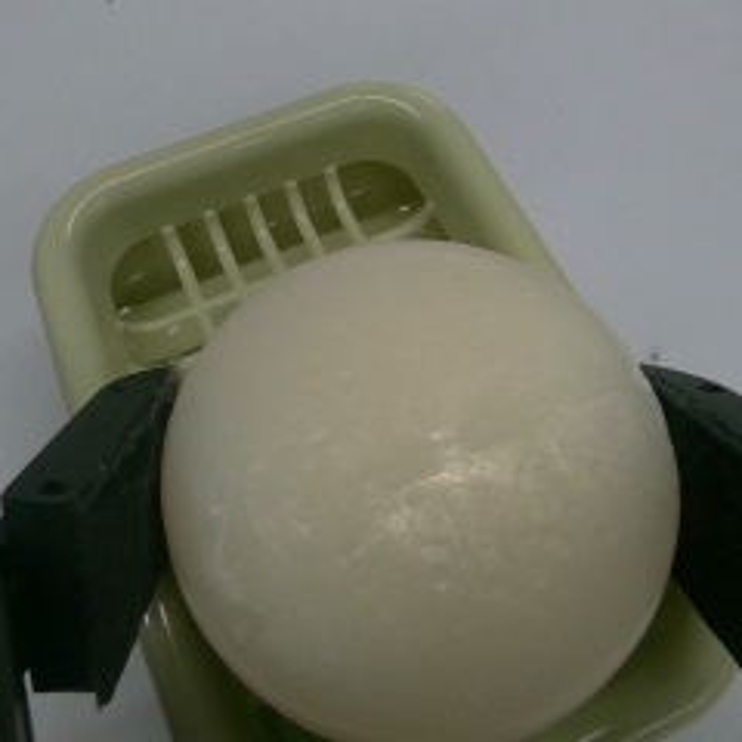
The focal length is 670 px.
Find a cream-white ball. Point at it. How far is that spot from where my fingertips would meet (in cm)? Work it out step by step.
Where the fingertips would meet: pixel (391, 415), depth ≈ 11.4 cm
Cream-white ball: pixel (422, 502), depth ≈ 7.0 cm
Forward = object depth - fingertip depth = 7.0 - 11.4 = -4.4 cm
Right of the fingertips ≈ 0.0 cm
Down from the fingertips ≈ 0.6 cm
Distance = √(forward² + right² + down²) = √((-4.4)² + 0.0² + 0.6²) = 4.4 cm
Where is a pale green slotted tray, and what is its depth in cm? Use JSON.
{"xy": [353, 168], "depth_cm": 13.8}
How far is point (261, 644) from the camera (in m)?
0.07
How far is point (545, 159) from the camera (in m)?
0.16
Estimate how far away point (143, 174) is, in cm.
12.5
